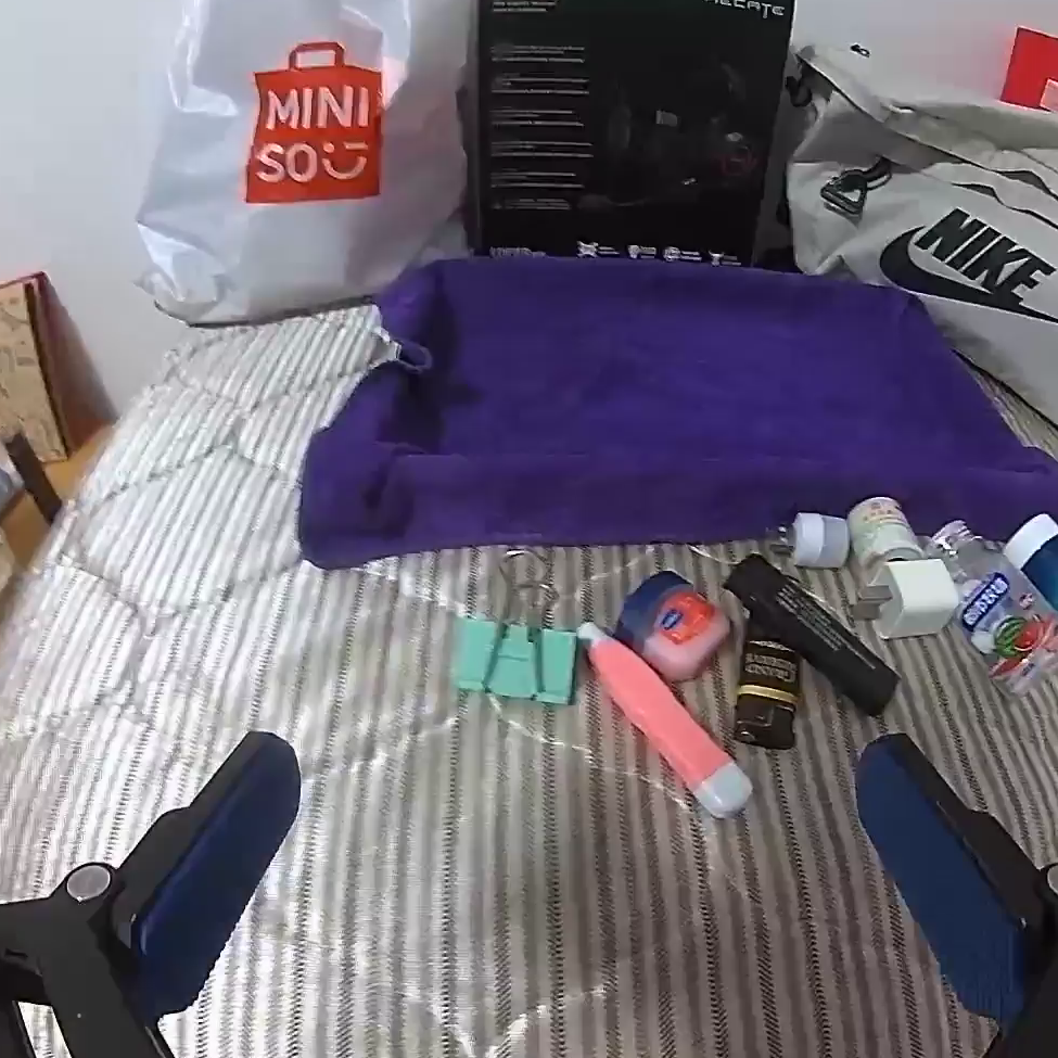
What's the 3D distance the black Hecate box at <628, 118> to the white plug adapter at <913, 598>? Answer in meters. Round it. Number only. 0.36
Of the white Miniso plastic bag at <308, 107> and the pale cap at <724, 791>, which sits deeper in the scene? white Miniso plastic bag
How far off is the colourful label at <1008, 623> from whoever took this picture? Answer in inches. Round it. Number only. 9
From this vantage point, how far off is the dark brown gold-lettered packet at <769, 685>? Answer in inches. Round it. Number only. 9
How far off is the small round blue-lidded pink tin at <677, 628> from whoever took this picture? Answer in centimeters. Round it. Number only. 24
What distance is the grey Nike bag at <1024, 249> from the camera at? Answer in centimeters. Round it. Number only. 33
